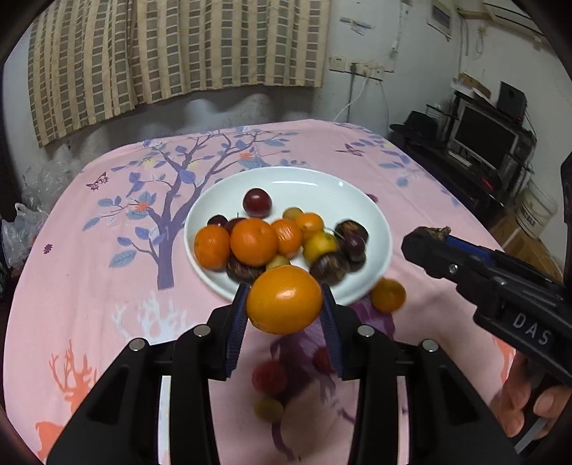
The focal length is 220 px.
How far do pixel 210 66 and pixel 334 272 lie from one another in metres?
0.875

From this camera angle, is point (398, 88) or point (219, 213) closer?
point (219, 213)

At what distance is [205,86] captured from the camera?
28.02 inches

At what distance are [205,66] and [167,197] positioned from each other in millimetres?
701

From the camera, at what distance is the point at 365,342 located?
0.070m

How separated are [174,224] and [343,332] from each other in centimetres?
28.3

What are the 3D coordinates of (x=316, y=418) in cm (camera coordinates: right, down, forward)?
(2.8, 15.5, 13.7)

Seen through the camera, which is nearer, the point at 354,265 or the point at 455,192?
the point at 354,265

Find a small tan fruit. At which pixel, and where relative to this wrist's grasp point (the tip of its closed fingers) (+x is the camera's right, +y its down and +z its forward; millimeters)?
(268, 409), offset (-11, 100, 1)

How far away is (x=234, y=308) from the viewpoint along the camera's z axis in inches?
3.75

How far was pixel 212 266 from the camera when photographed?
20.9 centimetres

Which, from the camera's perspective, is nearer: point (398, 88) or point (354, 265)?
point (354, 265)

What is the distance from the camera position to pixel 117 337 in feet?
0.544

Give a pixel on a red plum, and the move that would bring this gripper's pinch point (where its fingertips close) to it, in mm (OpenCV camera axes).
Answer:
[256, 202], offset (-34, -77, 151)

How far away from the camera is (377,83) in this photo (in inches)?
35.96

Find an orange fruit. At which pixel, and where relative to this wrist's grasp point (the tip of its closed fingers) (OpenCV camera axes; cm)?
(284, 299), offset (0.1, -0.6, -3.2)

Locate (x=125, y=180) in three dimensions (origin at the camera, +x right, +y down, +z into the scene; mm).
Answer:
(-329, -115, 364)

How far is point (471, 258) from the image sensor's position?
80mm

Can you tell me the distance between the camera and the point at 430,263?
10.3 centimetres

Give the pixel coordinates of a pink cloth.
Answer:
(89, 272)

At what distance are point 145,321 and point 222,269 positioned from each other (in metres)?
0.106

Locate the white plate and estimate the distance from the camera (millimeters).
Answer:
(375, 218), 283 millimeters
